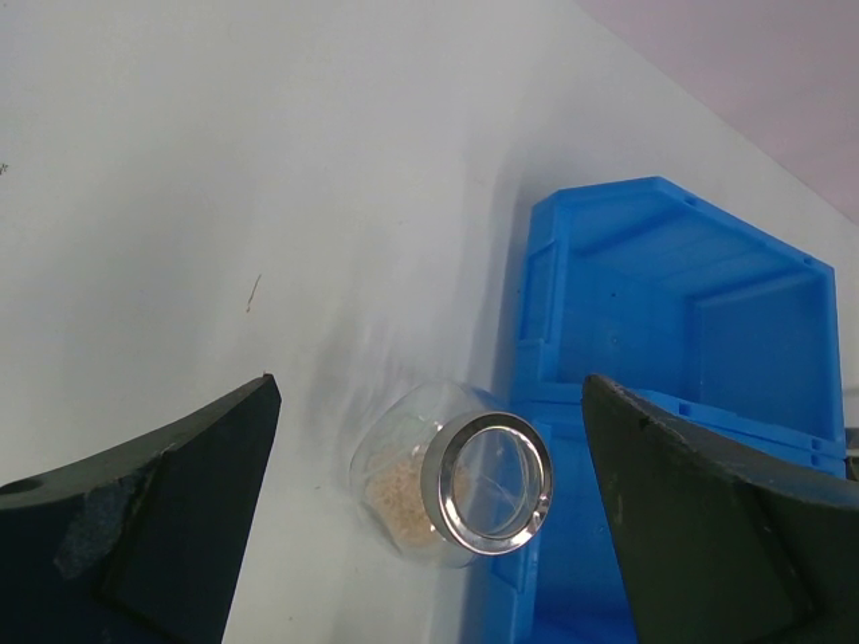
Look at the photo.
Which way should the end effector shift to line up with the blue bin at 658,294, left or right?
right
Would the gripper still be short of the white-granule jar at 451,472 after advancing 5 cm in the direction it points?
no
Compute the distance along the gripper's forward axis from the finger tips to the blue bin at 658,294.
around 24.2 cm
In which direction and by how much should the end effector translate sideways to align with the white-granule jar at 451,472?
1.0 cm right
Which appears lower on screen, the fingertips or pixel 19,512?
pixel 19,512
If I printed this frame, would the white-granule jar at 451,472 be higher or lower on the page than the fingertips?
lower
